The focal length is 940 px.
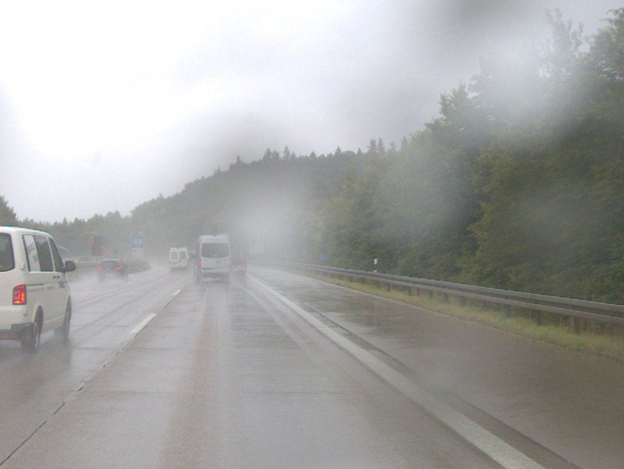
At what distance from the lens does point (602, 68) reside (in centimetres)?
2830

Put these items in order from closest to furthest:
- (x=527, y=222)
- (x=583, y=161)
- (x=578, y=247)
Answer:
(x=578, y=247) → (x=583, y=161) → (x=527, y=222)

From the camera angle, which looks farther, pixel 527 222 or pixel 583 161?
pixel 527 222

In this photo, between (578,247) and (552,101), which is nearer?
(578,247)

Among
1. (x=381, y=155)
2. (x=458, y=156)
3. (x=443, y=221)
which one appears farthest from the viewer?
(x=381, y=155)

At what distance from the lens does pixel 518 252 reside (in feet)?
112

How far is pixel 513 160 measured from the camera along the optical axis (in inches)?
1401

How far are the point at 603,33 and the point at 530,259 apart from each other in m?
9.47

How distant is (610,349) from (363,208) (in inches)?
2046

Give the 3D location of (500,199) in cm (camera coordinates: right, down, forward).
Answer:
(683, -119, 3512)

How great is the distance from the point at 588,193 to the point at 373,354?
50.5 ft

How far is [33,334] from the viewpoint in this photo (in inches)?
540

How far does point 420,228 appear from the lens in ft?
174

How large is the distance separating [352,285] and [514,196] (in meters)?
10.7

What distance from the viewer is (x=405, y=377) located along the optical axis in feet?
39.2

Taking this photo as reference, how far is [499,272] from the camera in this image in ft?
119

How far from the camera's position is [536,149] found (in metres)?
32.5

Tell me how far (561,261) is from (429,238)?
2124 centimetres

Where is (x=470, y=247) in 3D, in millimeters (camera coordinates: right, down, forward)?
(7421, 582, 45146)

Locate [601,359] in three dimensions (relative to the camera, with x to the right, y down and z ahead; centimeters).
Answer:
(455, 189, 1530)

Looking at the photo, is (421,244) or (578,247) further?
(421,244)

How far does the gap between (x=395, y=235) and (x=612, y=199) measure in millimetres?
33635

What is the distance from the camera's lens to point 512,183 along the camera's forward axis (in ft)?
113
